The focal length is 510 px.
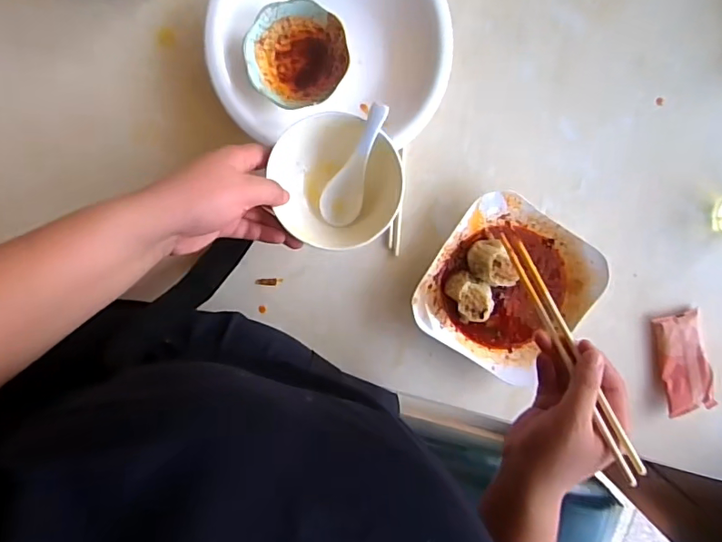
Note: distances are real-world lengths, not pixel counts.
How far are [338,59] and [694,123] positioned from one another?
1.257 ft

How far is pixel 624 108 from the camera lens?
53.2 cm

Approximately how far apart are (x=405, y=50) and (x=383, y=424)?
36.0 cm

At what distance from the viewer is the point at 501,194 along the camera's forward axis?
1.662 ft

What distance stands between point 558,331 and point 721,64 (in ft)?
1.145

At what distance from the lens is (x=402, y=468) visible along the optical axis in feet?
0.801

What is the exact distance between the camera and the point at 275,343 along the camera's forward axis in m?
0.450

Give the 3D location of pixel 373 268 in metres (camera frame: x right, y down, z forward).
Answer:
(0.014, -0.003, 0.543)

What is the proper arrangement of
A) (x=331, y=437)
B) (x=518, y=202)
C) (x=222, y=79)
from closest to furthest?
(x=331, y=437) < (x=222, y=79) < (x=518, y=202)

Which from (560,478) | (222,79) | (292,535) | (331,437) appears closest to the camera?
(292,535)

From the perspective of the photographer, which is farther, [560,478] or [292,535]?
[560,478]

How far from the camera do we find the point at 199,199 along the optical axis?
36.2cm

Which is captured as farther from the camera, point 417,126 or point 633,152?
point 633,152

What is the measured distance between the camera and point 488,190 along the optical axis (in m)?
0.529

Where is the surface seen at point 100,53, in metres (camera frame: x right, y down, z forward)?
(-0.252, -0.211, 0.486)

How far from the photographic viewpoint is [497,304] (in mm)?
540

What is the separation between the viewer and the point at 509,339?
1.797ft

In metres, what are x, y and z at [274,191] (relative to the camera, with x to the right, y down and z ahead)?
(-0.068, -0.063, 0.401)

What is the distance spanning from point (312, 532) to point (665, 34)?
572mm

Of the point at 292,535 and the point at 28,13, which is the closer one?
the point at 292,535

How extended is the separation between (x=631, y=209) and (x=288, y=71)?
1.274 ft

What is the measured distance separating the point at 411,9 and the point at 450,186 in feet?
0.567

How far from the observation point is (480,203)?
20.05 inches
